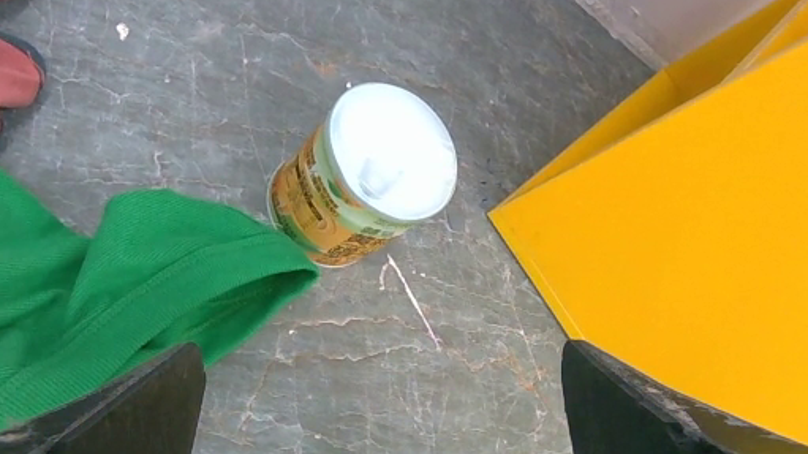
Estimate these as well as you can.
claw tip to the white-lidded small can distance (cm)	16.8
measured fingertip distance to the green cloth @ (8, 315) (cm)	18.0
gripper advance to level with the white lid (cm)	16.7
the white lid sideways correction (cm)	right: 0.5
